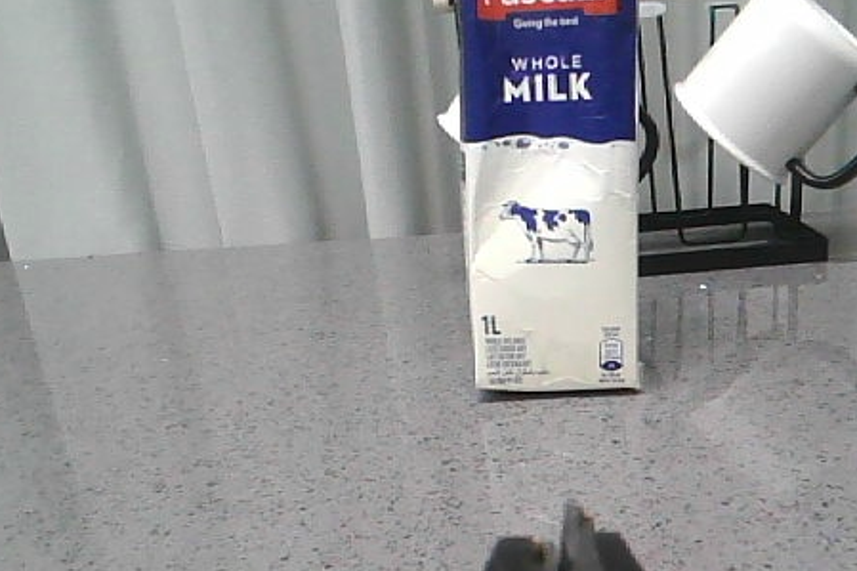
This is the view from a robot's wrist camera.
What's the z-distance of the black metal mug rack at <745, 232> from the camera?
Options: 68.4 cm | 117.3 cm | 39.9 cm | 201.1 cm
68.4 cm

